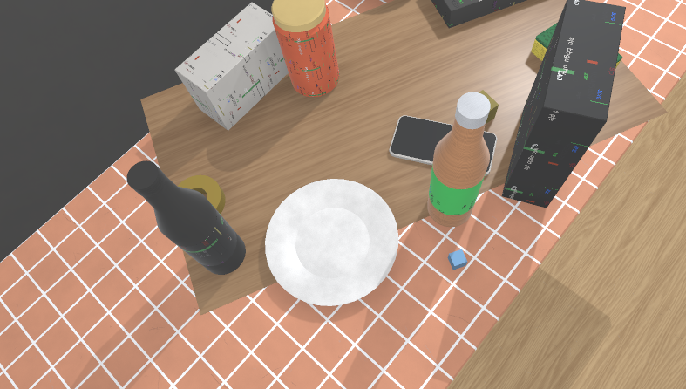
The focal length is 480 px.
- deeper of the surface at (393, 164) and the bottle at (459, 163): surface at (393, 164)
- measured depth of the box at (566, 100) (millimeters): 464
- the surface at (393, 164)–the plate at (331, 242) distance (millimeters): 144
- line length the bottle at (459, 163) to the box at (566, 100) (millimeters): 116
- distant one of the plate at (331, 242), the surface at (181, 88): surface at (181, 88)
